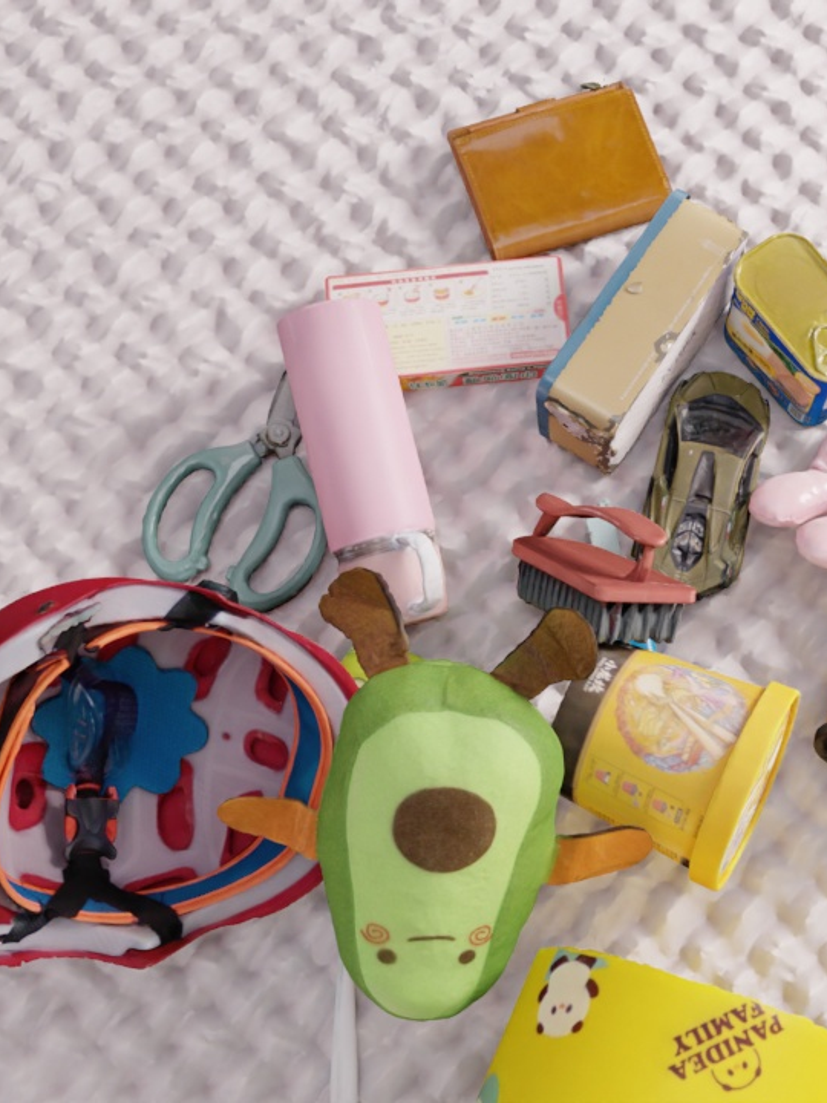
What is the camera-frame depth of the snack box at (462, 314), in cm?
91.7
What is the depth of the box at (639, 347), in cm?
88.8
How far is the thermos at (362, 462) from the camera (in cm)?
84.5
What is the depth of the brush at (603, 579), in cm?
82.1
